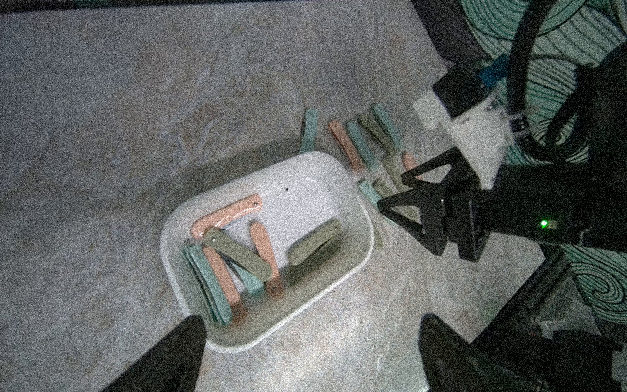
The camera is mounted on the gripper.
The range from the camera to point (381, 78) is 48 cm.
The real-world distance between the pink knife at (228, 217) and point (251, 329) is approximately 13 cm.
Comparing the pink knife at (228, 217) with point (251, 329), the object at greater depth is the pink knife at (228, 217).
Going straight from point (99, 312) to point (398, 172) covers 47 cm.
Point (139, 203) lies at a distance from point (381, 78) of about 49 cm.
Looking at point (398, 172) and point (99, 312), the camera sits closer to point (99, 312).
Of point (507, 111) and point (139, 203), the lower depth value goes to point (507, 111).
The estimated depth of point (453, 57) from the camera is 59 cm.
